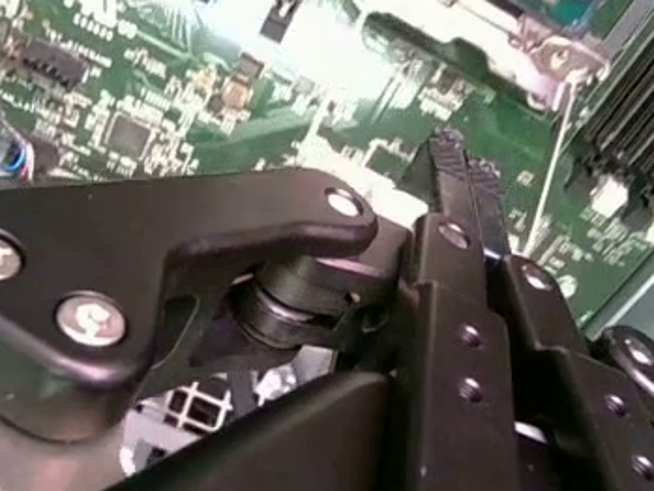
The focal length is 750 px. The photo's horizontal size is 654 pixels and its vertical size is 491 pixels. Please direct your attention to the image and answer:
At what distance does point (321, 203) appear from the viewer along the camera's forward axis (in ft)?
0.364

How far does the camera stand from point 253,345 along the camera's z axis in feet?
0.362

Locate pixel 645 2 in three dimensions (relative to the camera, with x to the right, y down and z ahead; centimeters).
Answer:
(8.4, -6.4, 19.0)

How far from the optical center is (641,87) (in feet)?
0.661

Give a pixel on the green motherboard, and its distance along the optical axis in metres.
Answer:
(113, 44), 0.216 metres

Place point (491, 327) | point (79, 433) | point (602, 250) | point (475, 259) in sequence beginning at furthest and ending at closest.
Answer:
point (602, 250)
point (475, 259)
point (491, 327)
point (79, 433)

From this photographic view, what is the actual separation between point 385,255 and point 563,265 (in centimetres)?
14.2

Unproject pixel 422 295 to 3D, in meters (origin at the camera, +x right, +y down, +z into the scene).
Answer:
(0.013, 0.007, 0.097)

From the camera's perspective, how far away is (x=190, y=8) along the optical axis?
8.18 inches

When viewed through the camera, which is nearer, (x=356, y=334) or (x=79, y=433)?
(x=79, y=433)

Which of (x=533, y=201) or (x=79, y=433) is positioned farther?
(x=533, y=201)

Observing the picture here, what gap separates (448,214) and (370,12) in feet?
0.299

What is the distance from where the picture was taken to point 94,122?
0.231 meters

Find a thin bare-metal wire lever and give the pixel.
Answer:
[559, 143]

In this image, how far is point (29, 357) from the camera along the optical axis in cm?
6.7

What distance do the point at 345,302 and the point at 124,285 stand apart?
4.1 cm

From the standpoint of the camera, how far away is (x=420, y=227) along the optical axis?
0.390ft

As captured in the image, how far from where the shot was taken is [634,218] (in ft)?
0.681

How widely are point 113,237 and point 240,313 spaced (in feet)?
0.099
